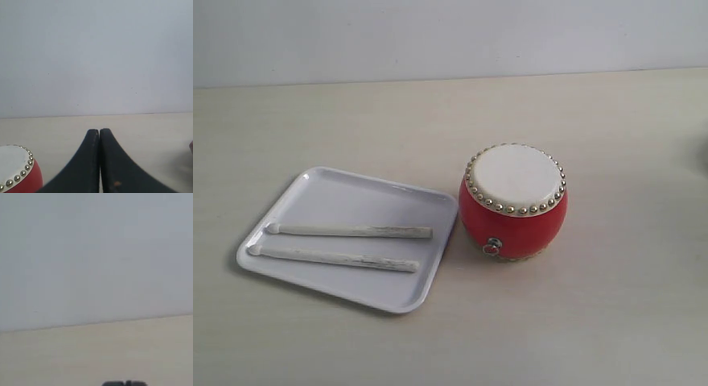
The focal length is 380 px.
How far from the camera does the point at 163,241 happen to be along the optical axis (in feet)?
2.162

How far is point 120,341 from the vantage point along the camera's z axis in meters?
0.644

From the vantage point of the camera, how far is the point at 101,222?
0.635 meters

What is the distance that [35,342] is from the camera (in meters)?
0.658

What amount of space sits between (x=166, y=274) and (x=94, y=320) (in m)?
0.158

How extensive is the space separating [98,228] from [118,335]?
0.186 m

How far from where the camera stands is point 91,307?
0.698 meters

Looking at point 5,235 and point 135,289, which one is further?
point 135,289

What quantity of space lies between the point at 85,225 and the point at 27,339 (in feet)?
0.719

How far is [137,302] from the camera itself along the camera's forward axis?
0.703m

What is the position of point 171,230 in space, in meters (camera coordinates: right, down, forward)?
(0.128, -0.101, 0.653)

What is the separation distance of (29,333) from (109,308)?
0.150m

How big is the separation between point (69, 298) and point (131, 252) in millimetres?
138

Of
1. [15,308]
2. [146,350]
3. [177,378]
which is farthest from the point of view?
[15,308]

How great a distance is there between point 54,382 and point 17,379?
56 mm

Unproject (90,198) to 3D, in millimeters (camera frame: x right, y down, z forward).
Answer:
(-9, -145, 618)

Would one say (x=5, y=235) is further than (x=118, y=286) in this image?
No

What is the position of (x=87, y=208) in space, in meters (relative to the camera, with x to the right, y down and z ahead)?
(-0.014, -0.129, 0.624)

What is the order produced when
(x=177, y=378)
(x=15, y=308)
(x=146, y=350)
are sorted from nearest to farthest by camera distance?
(x=177, y=378) → (x=146, y=350) → (x=15, y=308)

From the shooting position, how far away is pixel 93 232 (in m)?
0.641

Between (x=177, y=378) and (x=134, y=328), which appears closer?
(x=177, y=378)

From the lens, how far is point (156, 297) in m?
0.702

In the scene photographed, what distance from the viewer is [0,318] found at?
68.9 cm
